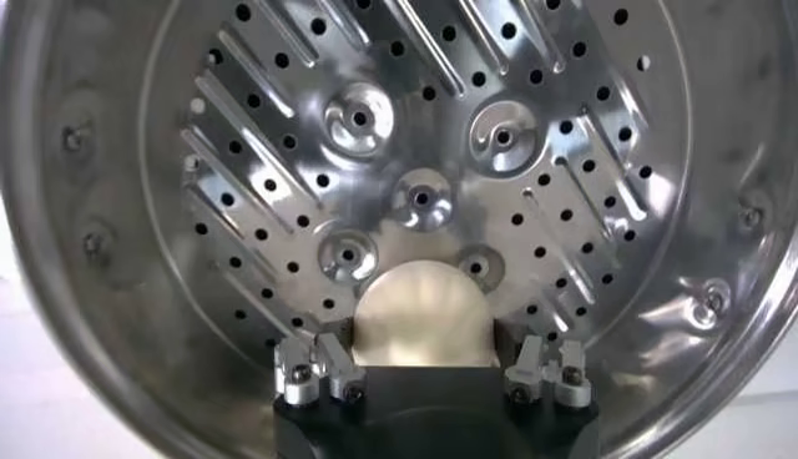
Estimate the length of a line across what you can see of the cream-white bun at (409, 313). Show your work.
Actual size ~ 7.7 cm
Opposite edges: (355, 313), (490, 313)
Size in the image = 490 - 355 = 135 px
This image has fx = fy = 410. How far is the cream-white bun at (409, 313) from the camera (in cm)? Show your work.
Distance = focal length * actual size / size in the image = 410 * 7.7 / 135 = 23.4 cm
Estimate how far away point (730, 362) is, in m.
0.17
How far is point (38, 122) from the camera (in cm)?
13.6
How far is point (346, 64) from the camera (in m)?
0.19
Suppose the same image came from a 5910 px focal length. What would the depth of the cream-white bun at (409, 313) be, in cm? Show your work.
Distance = focal length * actual size / size in the image = 5910 * 7.7 / 135 = 337.1 cm
